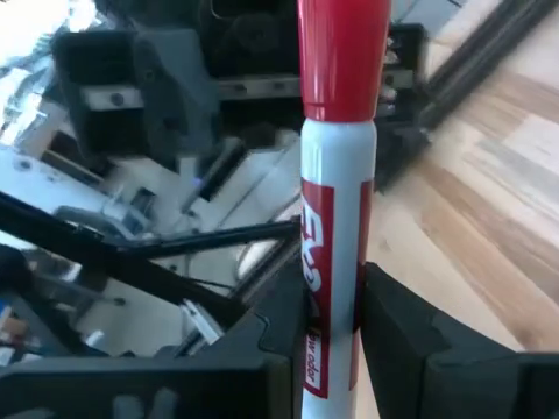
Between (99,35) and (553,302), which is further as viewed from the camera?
(553,302)

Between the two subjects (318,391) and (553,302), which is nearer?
(318,391)

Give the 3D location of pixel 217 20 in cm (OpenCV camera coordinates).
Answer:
(-3.1, -9.5, 19.1)

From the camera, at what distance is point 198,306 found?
1.922 feet

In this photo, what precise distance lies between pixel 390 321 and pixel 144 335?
315.8 cm

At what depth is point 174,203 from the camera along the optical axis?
3.681m

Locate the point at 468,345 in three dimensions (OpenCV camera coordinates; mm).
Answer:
(30, 22, 59)

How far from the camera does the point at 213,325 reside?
1.904 feet

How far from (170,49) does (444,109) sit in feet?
1.442

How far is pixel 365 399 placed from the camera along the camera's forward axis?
38.6cm

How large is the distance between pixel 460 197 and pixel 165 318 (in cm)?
269.3

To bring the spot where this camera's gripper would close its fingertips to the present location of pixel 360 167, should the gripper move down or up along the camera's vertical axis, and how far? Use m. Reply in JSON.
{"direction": "up", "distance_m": 0.028}

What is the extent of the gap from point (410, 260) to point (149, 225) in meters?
3.300

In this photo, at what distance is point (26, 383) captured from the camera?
0.120 feet

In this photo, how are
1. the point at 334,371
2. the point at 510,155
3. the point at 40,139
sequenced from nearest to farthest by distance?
1. the point at 334,371
2. the point at 510,155
3. the point at 40,139

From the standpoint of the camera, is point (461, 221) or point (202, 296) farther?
point (202, 296)

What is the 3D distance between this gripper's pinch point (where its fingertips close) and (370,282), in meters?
0.020

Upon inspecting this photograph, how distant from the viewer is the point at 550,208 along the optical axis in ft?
1.102

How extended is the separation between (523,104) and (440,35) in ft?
0.772

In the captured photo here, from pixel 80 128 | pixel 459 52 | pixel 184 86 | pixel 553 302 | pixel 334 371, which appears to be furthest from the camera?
pixel 459 52

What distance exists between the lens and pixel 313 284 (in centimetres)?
9.1

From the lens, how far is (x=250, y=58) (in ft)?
0.648

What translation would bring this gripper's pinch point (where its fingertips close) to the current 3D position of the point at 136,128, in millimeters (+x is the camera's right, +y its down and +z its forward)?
(-88, -60, 87)

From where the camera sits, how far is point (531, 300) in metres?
0.310

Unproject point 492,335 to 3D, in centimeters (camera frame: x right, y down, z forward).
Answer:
(18.7, 11.1, 32.1)

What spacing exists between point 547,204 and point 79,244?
21.12 inches

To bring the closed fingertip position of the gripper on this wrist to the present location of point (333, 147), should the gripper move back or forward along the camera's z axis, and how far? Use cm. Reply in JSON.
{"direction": "back", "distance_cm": 2.9}
